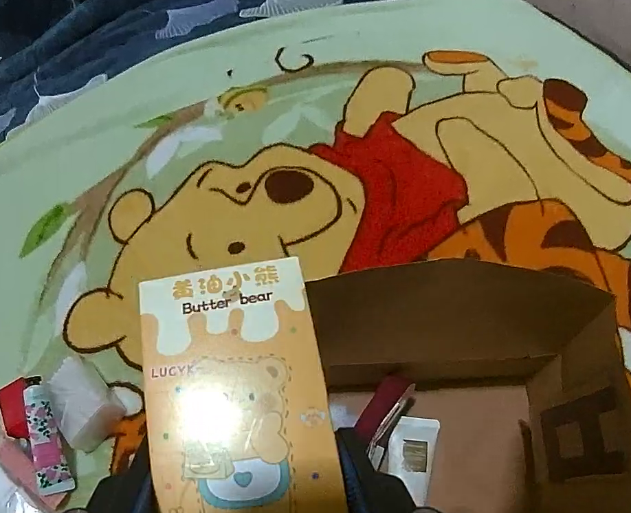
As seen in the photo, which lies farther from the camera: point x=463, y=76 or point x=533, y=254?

Point x=463, y=76

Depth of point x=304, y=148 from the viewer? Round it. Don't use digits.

Fifty-one centimetres

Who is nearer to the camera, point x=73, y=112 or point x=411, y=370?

Point x=411, y=370

